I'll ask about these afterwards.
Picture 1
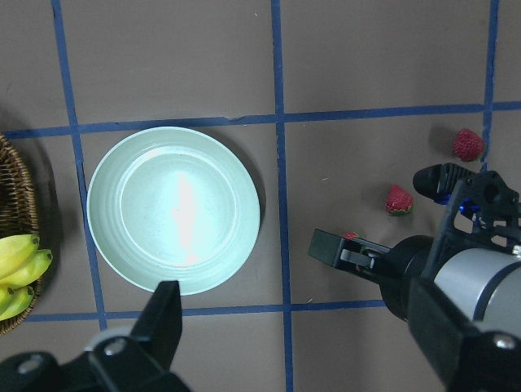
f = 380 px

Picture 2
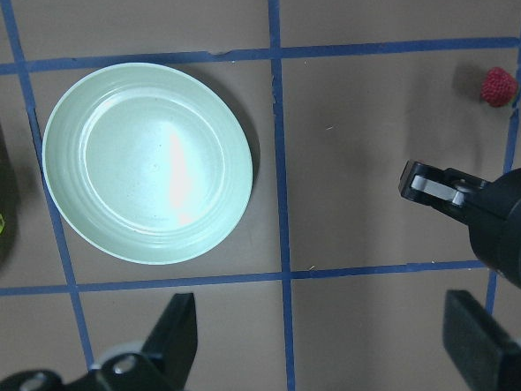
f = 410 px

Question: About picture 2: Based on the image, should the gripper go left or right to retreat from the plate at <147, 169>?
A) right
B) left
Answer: A

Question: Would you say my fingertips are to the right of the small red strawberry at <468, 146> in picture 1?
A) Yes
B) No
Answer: B

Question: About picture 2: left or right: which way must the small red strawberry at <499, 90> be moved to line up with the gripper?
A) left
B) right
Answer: A

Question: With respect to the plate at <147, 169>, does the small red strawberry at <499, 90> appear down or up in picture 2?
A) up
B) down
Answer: A

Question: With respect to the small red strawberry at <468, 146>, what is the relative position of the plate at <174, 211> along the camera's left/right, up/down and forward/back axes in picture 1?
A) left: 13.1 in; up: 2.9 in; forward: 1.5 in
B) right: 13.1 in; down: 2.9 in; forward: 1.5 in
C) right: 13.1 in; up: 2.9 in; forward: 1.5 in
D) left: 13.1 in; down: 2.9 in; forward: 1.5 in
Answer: D

